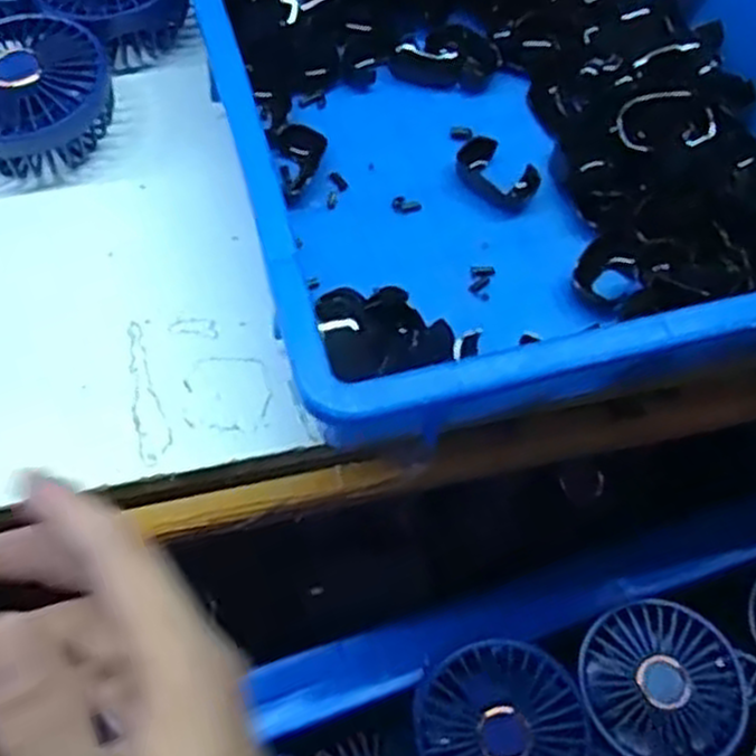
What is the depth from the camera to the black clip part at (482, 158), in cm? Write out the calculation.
Edge pixels: (457, 149), (532, 198)
True span parallel to the image plane ≈ 4.6 cm
Span in pixels = √((532 − 457)² + (198 − 149)²) = 90 px
Focal length ≈ 890 px
Depth = focal length × true span / span in pixels = 890 × 4.6 / 90 = 45.5 cm
